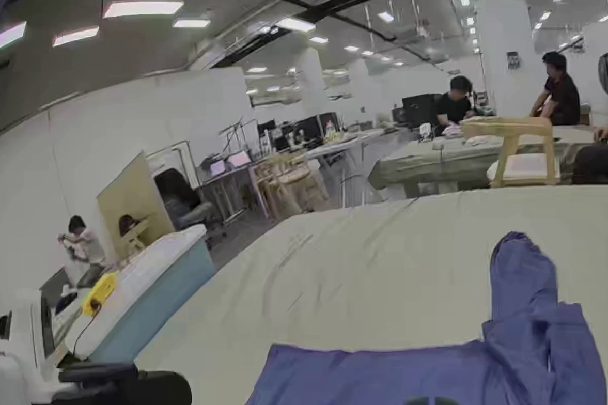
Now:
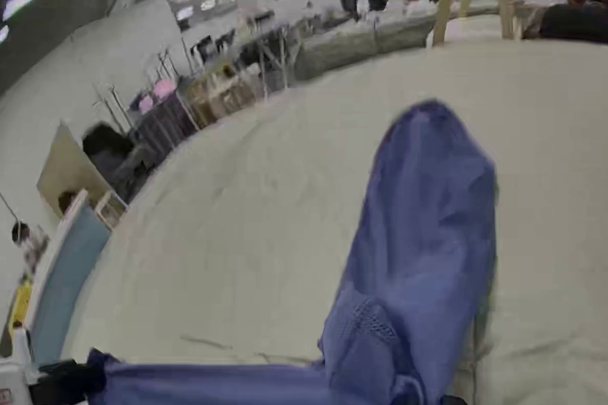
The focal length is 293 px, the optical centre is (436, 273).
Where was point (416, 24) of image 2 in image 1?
[475, 155]
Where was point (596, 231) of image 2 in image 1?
out of view
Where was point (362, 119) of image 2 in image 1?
[474, 238]
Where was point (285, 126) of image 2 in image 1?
[410, 232]
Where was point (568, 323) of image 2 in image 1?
[601, 333]
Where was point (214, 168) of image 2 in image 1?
[351, 249]
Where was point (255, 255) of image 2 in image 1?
[428, 306]
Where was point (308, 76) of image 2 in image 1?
[380, 185]
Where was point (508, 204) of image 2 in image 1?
[569, 290]
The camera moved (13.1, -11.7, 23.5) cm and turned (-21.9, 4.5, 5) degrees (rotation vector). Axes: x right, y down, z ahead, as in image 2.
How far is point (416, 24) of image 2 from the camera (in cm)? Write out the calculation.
Same point in image 1: (475, 155)
Lens distortion: too large to triangulate
Depth by eye ≈ 116.8 cm
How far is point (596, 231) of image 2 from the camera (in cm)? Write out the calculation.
Same point in image 1: out of view, so can't triangulate
Depth by eye ≈ 20.9 cm
